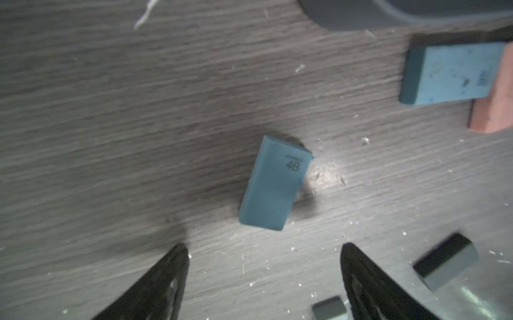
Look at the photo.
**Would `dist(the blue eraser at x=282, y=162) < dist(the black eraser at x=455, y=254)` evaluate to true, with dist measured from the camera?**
yes

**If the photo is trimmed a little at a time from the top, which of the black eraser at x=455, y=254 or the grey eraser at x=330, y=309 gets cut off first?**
the black eraser

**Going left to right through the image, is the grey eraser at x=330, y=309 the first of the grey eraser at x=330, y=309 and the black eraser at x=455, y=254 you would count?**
yes

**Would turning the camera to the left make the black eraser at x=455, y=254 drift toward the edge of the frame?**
yes

